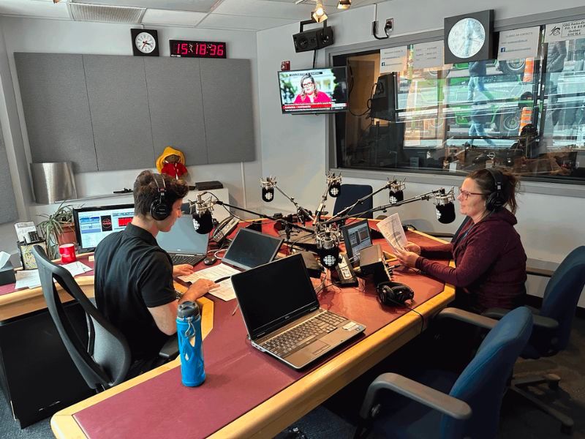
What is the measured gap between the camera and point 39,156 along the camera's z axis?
155 inches

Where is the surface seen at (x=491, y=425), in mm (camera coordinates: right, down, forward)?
(649, 673, 1293)

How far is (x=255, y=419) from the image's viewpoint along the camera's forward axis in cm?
108

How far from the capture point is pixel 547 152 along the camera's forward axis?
312 cm

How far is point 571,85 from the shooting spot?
9.60ft

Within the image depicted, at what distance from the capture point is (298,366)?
1270 millimetres

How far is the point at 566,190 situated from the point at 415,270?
65.6 inches

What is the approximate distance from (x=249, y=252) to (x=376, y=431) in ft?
3.67

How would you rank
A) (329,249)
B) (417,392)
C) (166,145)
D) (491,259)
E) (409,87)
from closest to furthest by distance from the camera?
1. (417,392)
2. (329,249)
3. (491,259)
4. (409,87)
5. (166,145)

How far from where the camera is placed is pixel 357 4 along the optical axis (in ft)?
12.3

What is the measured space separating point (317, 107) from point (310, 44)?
662mm

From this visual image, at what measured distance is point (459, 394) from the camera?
118 cm

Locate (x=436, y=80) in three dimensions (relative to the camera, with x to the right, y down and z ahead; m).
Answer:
(1.33, -1.28, 3.64)

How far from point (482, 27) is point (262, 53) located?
103 inches

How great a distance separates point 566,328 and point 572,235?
4.91 ft

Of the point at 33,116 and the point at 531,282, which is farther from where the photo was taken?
the point at 33,116

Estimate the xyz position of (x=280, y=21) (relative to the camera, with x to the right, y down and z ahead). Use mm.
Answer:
(-134, -2194, 4387)

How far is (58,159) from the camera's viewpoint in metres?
4.03

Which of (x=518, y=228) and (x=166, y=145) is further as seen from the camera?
(x=166, y=145)

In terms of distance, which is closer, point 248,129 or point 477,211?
point 477,211

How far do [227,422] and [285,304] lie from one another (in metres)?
0.52

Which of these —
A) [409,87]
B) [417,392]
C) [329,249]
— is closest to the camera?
[417,392]

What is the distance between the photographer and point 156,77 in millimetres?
4391
